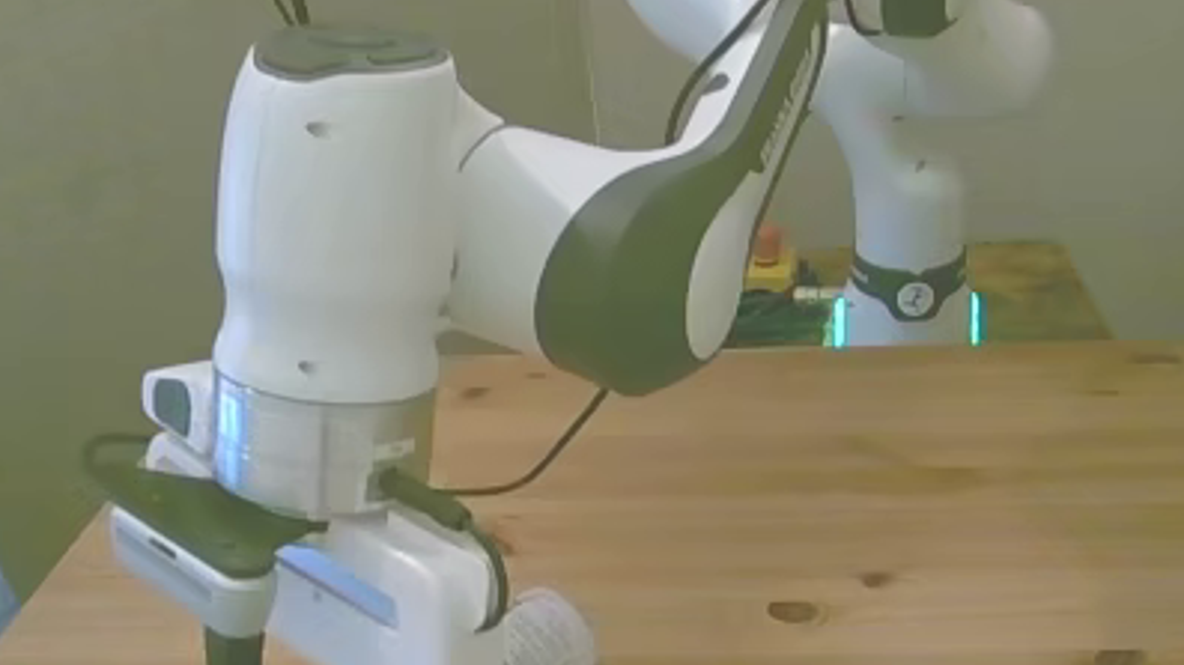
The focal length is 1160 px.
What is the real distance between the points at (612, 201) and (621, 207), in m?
0.006
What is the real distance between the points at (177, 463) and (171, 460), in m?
0.003
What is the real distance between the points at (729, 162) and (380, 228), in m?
0.15
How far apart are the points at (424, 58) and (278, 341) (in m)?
0.12
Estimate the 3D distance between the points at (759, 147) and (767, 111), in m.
0.02
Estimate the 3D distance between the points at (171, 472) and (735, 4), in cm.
33.9
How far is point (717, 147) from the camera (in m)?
0.50
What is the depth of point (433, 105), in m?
0.42
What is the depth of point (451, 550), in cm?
44.3
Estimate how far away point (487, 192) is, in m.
0.48
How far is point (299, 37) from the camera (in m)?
0.42
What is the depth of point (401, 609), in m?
0.44
